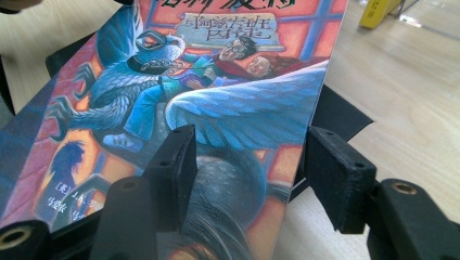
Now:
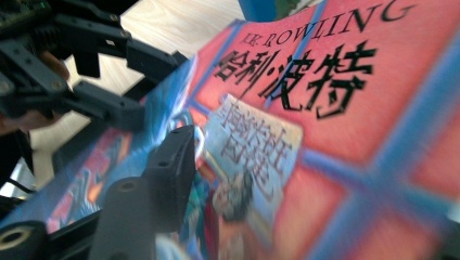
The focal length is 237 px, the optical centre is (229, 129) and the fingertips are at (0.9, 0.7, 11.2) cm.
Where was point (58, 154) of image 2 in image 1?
[54, 56]
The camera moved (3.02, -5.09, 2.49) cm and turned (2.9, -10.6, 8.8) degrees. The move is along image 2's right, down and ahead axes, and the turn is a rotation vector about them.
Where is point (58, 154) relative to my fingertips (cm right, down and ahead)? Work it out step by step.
Same point in image 1: (54, 56)
Lens distortion: small
Without the rotation = (54, 56) rotated by (-2.9, 10.6, -8.8) degrees = (109, 97)
Shift in y = 97 − 154 = -57 px
Pixels from centre = 97 − 129 = -32 px
Depth = (focal length × move down − pixels from centre × move ahead) ÷ shift = (237 × (-5.09) − (-32) × 2.49) ÷ (-57) = (-1206.33 − (-79.68)) ÷ (-57) = -1126.65 ÷ (-57) = 19.8 cm
Right of the camera ≈ -14.5 cm
Down from the camera ≈ 2.1 cm
From the fingertips = (right, down, depth) − fingertips = (-14.5, 2.1, 19.8) − (0.9, 0.7, 11.2) = (-15.4, 1.4, 8.6) cm
Between the fingers? no
